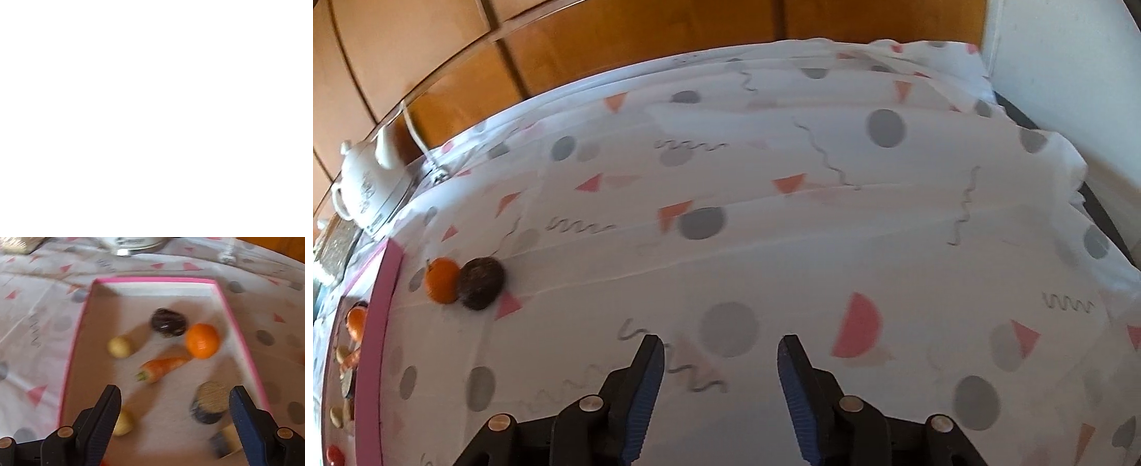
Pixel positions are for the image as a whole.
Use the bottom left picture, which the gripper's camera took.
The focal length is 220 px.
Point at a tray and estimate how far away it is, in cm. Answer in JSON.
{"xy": [245, 354], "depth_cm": 23.2}
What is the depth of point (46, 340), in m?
0.25
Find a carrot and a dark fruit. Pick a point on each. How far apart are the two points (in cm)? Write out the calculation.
Carrot: at (163, 368), depth ≈ 22.2 cm
Dark fruit: at (168, 322), depth ≈ 25.1 cm
Difference across the image ≈ 4.8 cm
Depth difference = 25.1 - 22.2 = 2.9 cm
Straight-line distance = sqrt(difference across the image^2 + depth difference^2) = sqrt(4.8^2 + 2.9^2) = 5.6 cm
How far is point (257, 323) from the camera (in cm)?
31.5
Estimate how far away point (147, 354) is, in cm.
25.0
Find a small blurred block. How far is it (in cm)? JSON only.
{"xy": [223, 440], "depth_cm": 16.1}
